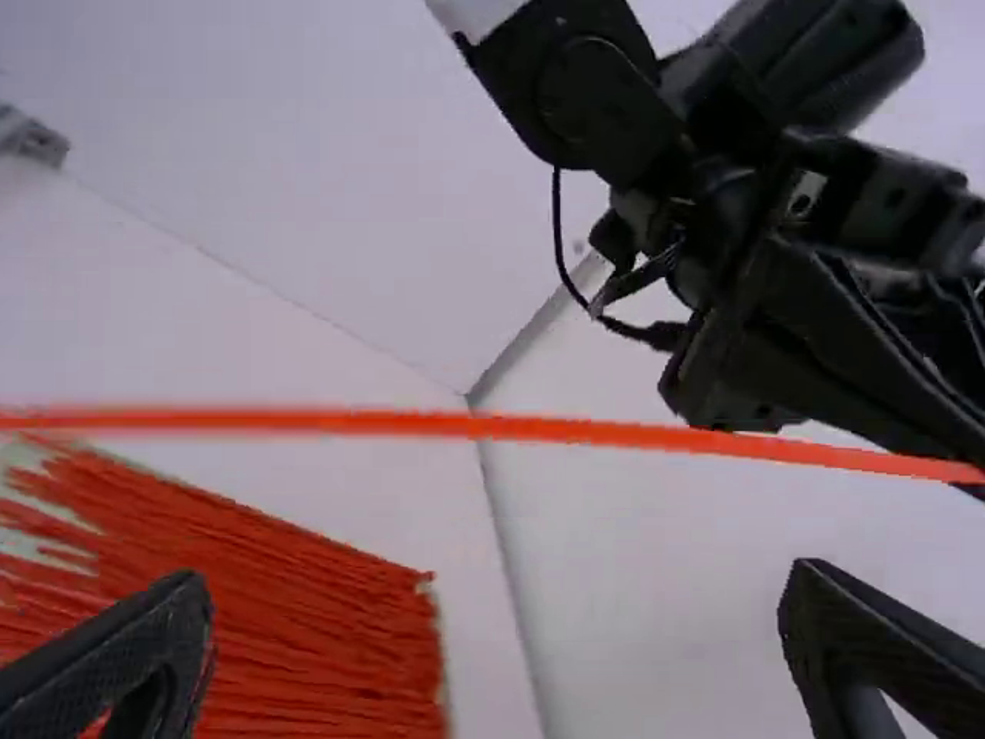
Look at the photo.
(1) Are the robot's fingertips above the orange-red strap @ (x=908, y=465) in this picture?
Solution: no
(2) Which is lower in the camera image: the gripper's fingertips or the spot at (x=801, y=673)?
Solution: the spot at (x=801, y=673)
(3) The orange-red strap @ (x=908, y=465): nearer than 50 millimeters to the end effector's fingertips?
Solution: no
